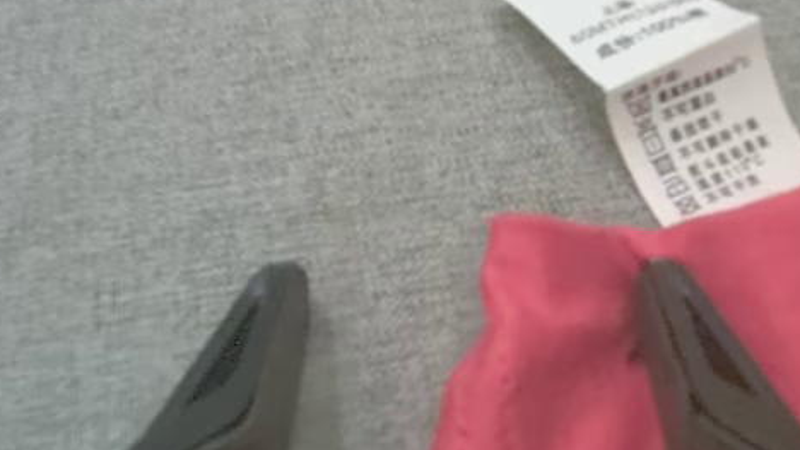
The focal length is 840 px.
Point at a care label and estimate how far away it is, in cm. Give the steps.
Pixel: (667, 48)
Edge pixels: (609, 116), (747, 13)
Span in pixels = √((747 − 609)² + (116 − 13)²) = 172 px
Actual span ≈ 2.4 cm
Depth = focal length × actual span ÷ span in pixels = 840 × 2.4 ÷ 172 = 11.7 cm
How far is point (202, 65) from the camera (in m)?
0.127
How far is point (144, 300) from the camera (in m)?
0.106
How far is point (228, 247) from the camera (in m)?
0.110
